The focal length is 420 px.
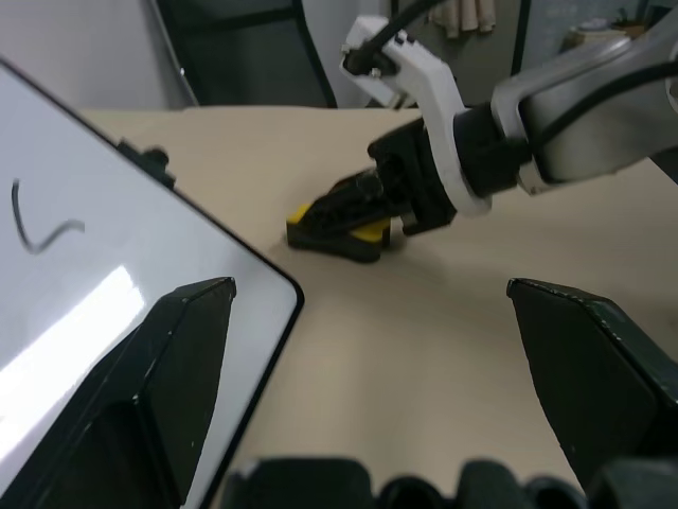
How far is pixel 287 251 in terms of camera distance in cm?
29.6

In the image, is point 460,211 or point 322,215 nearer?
point 460,211

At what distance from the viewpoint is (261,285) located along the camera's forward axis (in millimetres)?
235

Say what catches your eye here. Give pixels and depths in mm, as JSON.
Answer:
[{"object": "yellow eraser", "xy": [358, 231], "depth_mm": 279}]

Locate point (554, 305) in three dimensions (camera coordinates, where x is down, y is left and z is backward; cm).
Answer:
(0.9, -4.4, -8.3)

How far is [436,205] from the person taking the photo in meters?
0.232

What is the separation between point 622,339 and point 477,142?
15.6 cm

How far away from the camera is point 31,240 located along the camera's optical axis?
0.562 feet

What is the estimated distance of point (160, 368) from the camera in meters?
0.063

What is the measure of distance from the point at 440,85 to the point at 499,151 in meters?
0.043

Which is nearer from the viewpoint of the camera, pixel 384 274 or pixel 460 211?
pixel 460 211

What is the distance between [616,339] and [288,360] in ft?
0.559

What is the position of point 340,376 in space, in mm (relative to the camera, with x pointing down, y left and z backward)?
(58, -2, -206)

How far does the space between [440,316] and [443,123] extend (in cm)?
10.3

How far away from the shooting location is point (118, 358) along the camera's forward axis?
2.50 inches

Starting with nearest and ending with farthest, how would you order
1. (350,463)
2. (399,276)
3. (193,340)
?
(350,463) < (193,340) < (399,276)

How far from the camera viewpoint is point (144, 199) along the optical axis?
0.701 feet

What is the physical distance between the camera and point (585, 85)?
0.178 metres
